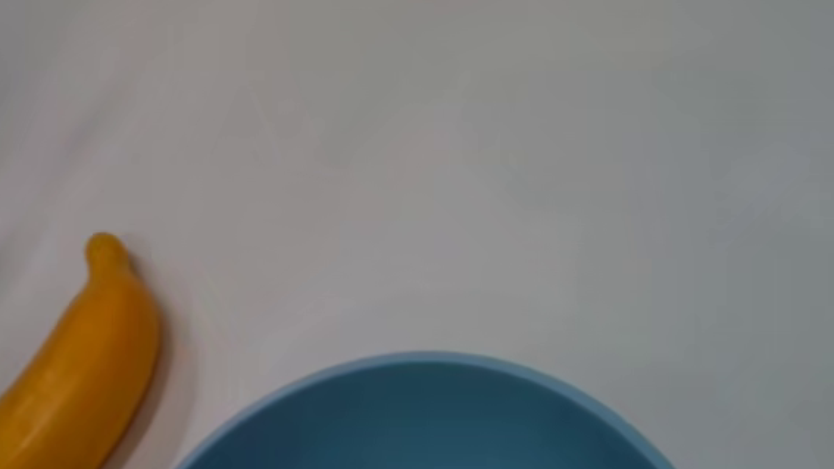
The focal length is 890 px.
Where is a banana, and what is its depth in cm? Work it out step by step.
Pixel: (52, 405)
Edges: (8, 391), (108, 456)
Apparent span = √((108 − 8)² + (456 − 391)²) = 119 px
Physical span ≈ 3.9 cm
Depth = focal length × physical span ÷ apparent span = 890 × 3.9 ÷ 119 = 29.2 cm
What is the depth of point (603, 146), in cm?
31.6
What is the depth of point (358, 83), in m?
0.37
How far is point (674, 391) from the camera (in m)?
0.27
